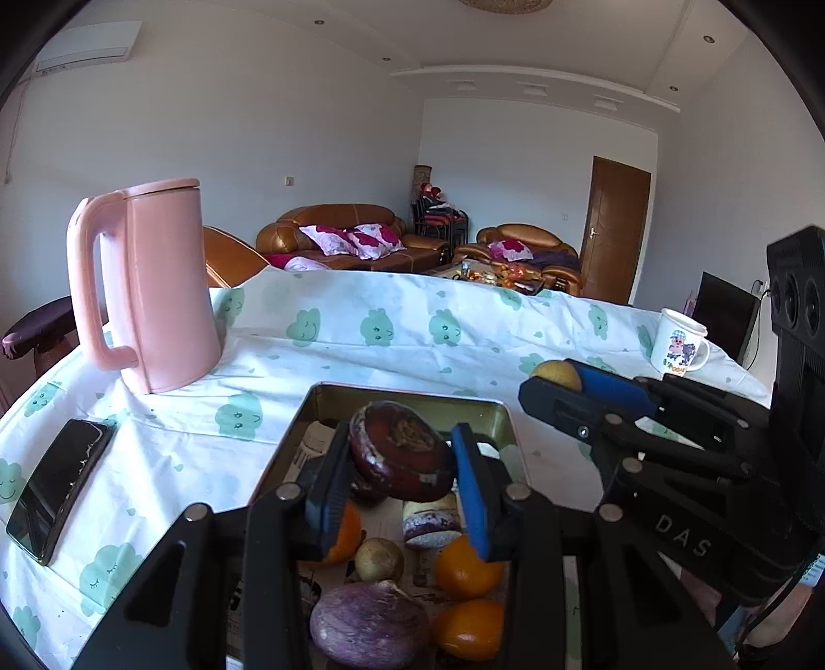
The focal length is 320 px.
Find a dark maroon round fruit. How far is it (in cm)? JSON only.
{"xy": [400, 454], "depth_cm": 9.8}
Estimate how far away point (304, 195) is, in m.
2.694
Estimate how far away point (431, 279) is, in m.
0.469
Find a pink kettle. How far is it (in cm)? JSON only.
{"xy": [150, 286], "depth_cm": 22.6}
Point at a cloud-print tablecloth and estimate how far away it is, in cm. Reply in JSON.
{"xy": [387, 330], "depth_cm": 42.0}
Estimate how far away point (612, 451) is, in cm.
8.5
